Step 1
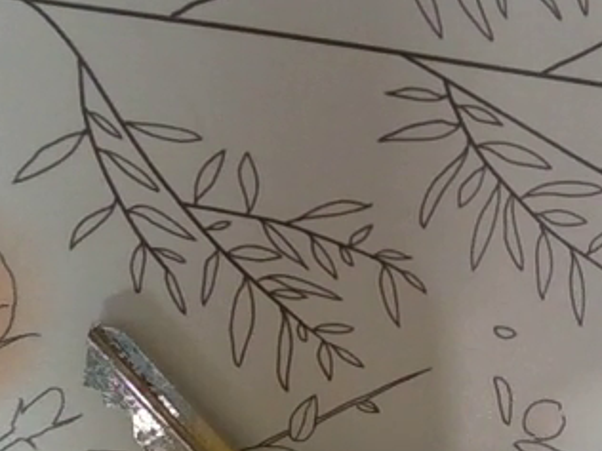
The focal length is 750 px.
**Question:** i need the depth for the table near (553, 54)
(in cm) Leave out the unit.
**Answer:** 8.2

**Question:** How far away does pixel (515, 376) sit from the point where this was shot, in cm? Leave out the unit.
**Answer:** 9.0

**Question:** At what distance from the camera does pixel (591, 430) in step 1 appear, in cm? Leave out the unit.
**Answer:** 9.3

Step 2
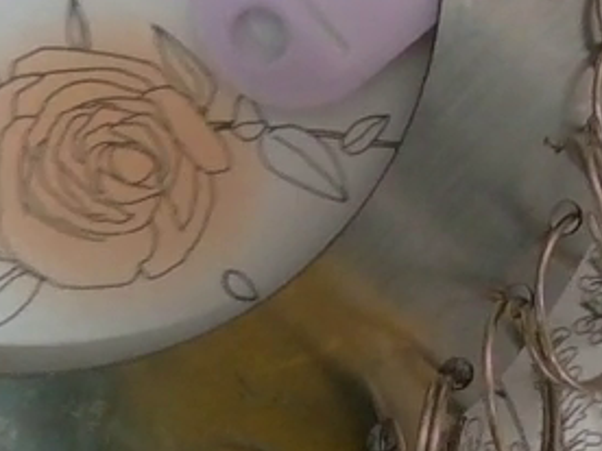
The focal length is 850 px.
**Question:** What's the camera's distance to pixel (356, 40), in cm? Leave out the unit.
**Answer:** 9.7

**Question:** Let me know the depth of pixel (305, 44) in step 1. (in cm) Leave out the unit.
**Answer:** 8.0

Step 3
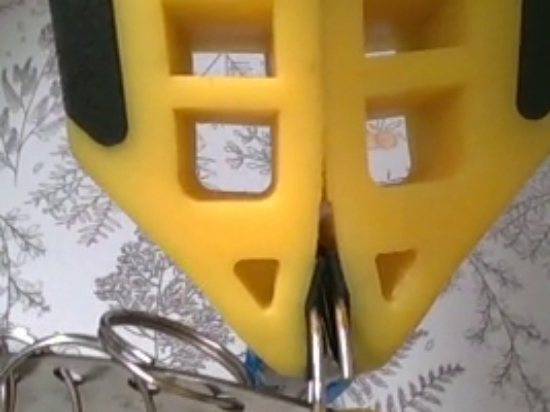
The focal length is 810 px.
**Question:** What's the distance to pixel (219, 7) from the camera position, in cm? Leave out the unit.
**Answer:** 7.7

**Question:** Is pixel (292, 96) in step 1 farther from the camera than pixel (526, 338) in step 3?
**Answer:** no

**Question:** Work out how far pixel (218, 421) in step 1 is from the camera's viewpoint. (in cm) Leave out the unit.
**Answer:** 8.9

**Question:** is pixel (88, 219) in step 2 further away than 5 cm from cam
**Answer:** yes

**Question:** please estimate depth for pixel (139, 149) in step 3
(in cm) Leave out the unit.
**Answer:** 8.1

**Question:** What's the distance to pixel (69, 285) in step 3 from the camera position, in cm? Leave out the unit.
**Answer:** 32.7

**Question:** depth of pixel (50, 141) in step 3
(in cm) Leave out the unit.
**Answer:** 36.8

